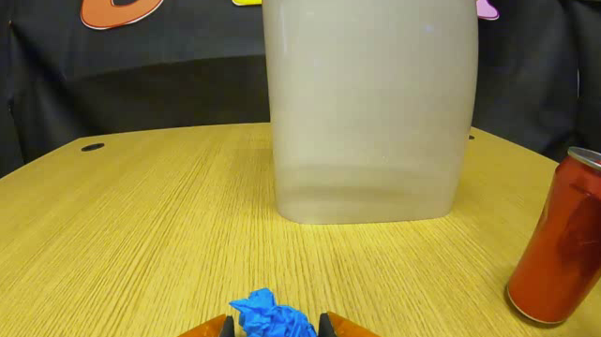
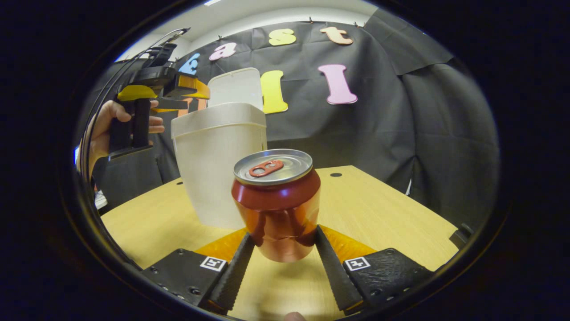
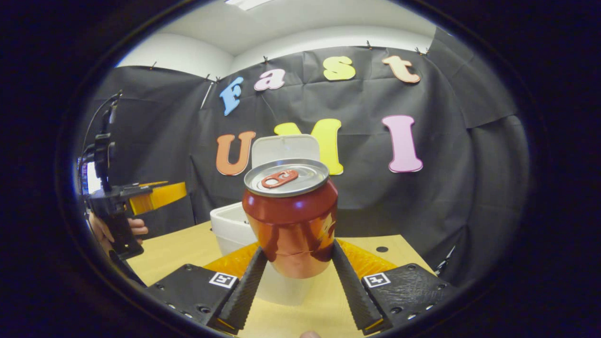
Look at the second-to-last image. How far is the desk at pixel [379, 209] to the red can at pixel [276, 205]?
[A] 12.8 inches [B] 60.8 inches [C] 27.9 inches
[A]
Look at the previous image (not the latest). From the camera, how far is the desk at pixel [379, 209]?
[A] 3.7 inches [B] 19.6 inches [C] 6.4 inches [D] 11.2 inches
[D]
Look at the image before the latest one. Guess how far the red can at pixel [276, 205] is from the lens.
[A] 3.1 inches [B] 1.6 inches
[A]
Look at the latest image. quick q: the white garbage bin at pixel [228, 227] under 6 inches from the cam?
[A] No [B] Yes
[A]
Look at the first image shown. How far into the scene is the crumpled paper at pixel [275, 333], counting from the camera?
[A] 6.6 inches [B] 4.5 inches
[B]
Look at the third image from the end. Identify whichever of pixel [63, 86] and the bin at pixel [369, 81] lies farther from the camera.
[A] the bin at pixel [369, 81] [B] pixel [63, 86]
[B]
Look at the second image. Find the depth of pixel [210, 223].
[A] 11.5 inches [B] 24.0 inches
[A]
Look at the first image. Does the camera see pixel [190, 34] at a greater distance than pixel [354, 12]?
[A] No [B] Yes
[B]
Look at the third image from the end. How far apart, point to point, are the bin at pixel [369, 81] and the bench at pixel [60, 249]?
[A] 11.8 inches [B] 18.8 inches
[A]
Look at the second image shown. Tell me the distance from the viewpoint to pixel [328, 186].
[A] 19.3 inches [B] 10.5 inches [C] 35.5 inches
[A]
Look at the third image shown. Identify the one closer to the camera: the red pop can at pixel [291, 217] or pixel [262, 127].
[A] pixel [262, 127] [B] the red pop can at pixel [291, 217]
[B]
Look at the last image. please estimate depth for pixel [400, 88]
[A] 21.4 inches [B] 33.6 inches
[A]
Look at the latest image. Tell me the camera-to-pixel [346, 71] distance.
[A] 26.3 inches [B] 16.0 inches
[A]
